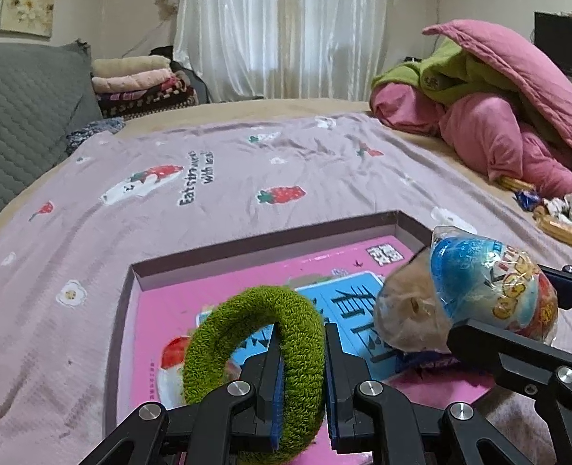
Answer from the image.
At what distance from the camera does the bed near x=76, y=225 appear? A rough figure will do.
Approximately 36 cm.

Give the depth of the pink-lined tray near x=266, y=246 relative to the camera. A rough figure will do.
30 cm from the camera.

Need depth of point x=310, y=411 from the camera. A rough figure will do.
It's roughly 8 cm from the lens.

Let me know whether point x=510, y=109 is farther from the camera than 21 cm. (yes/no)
yes

